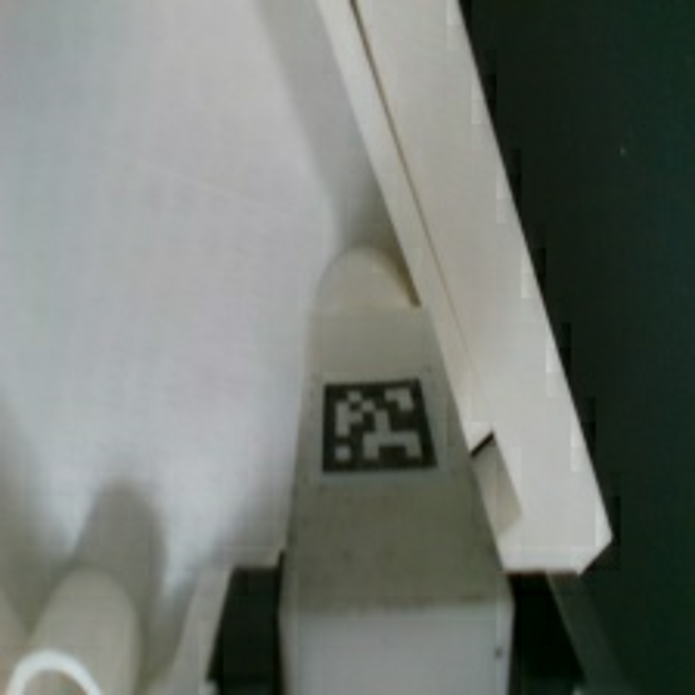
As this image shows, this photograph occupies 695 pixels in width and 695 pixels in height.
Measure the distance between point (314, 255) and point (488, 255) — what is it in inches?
2.16

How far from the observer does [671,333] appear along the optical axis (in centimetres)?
16.4

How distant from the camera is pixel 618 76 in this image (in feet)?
0.488

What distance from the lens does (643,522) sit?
0.176 metres

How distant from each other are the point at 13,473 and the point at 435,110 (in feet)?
0.507

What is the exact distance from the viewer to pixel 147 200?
0.498 ft

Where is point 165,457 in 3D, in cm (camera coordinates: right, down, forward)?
(-6.3, 2.2, 16.7)

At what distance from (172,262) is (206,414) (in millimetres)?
30

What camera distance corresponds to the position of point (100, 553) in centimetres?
17.3

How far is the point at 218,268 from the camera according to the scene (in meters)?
0.156

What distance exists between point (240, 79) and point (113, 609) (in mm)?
110

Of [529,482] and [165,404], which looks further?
[165,404]

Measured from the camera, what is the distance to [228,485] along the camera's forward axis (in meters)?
0.169

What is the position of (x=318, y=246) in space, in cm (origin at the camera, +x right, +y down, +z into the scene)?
(-1.1, -1.7, 15.5)

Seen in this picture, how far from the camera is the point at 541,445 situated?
138 mm

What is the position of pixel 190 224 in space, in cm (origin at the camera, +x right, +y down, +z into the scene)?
(-5.1, -2.1, 15.3)

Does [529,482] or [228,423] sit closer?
[529,482]

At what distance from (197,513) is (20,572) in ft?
0.213

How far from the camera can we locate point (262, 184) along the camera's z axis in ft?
0.496
